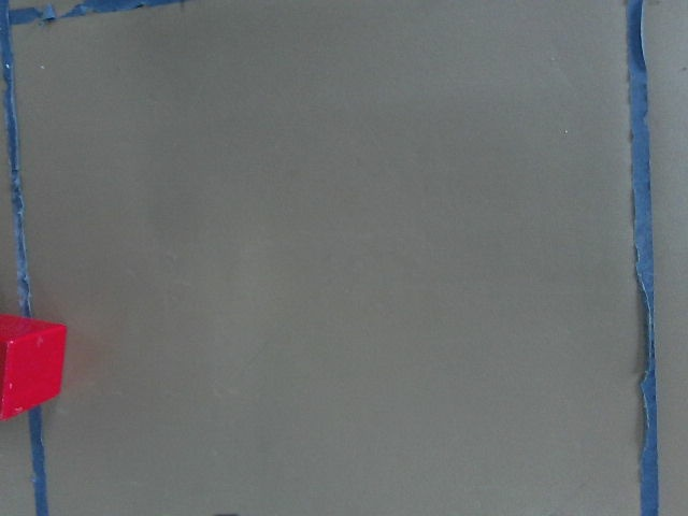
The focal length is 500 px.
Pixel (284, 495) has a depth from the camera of thirty-two centimetres.
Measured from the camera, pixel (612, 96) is twenty-nine centimetres away.
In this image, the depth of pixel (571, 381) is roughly thirty centimetres.
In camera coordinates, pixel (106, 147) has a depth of thirty-three centimetres.
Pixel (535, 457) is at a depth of thirty centimetres.
